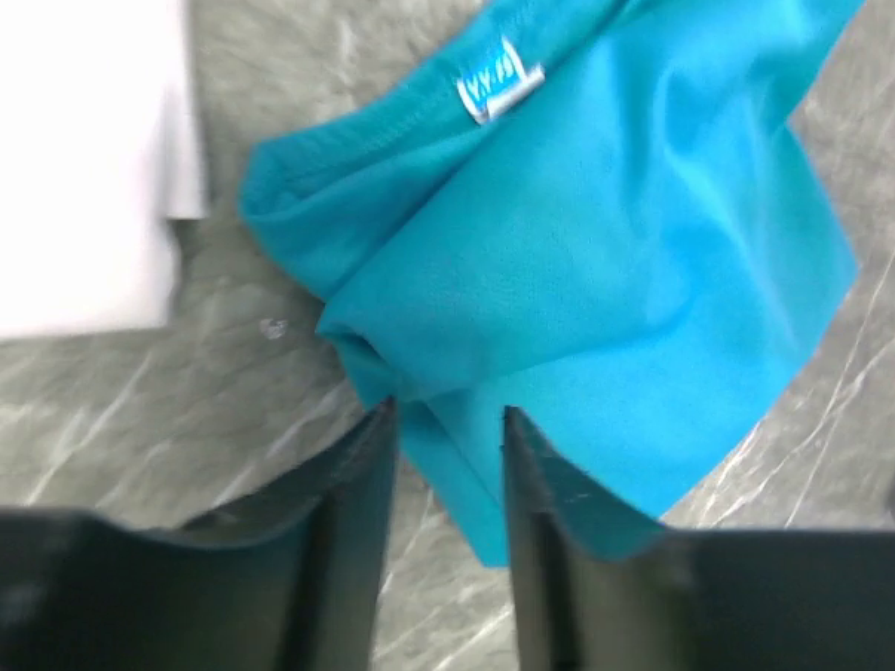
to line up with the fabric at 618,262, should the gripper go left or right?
Right
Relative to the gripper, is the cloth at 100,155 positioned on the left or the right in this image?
Left
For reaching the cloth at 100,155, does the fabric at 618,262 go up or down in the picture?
Up
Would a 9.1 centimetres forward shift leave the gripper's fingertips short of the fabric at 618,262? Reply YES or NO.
NO
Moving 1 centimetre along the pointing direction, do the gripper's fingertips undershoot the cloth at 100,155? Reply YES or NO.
YES
